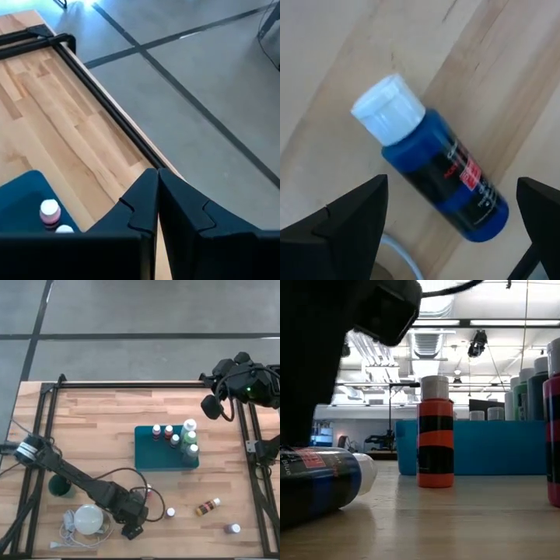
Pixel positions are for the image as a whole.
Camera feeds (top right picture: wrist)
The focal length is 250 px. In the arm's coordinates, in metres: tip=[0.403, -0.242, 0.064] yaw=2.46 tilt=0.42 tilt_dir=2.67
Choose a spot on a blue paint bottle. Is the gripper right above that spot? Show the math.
Blue paint bottle: pixel (444, 179)
Going straight down, the gripper lands at: (454, 186)
Error right in the image ≈ -0.007 m
Error up in the image ≈ 0.006 m
Image right, in the arm's axes = (cos(yaw), sin(yaw)) = (cos(2.46), sin(2.46)) = (-0.777, 0.630)
Image up, in the arm's axes = (-sin(yaw), cos(yaw)) = (-0.630, -0.777)
Move = error right × image right + error up × image up = -0.007 × (-0.777, 0.630) + 0.006 × (-0.630, -0.777) = (0.002, -0.009) m
Target = tip + move = (0.403, -0.242) + (0.002, -0.009) = (0.405, -0.251) m
Distance to move = √(0.002² + (-0.009)²) = 0.009 m
Lined up (within 0.02 m)? 0.009 < 0.02, so yes
